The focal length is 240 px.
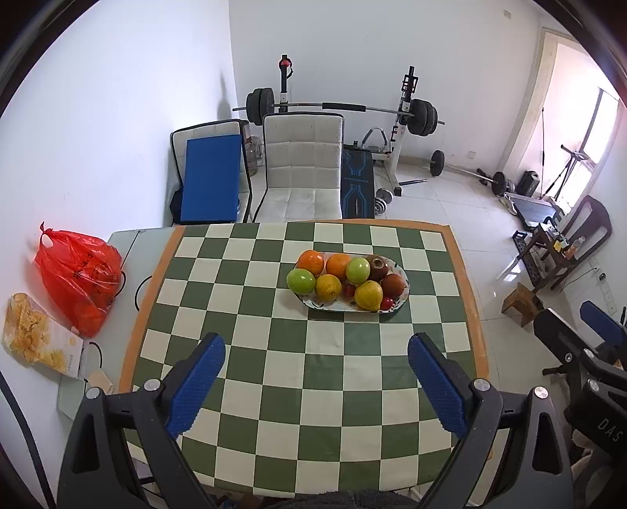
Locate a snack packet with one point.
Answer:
(35, 337)

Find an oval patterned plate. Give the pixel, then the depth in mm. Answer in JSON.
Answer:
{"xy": [397, 306], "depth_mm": 520}

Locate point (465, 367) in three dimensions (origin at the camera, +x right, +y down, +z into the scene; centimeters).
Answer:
(35.6, 24.1, 45.3)

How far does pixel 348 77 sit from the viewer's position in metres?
1.660

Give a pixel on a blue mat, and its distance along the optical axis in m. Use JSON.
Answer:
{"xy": [210, 176], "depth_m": 1.052}

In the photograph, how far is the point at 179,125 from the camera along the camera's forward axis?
105.1cm

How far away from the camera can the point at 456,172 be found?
2395mm

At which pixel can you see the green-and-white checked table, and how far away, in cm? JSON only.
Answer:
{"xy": [298, 376], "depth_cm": 45.5}

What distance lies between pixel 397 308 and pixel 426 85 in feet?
7.450

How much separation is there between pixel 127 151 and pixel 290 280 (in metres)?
0.924

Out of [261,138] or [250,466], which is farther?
[261,138]

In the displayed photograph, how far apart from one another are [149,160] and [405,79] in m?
1.897

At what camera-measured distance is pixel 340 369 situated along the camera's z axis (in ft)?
1.526

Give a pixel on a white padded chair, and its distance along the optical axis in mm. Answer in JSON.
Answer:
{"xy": [302, 172], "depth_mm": 1239}

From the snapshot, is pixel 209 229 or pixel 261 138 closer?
pixel 209 229

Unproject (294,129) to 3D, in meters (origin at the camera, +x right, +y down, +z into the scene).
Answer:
(-0.102, -0.682, 1.066)

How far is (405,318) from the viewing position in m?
0.533

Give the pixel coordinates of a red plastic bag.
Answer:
(77,274)

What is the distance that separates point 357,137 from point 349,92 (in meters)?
0.473

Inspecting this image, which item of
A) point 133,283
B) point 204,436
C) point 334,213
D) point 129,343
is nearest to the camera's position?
point 204,436

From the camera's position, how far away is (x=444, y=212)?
6.286 feet

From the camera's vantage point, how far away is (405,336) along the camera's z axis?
0.507 metres

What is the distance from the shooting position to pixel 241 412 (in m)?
0.403
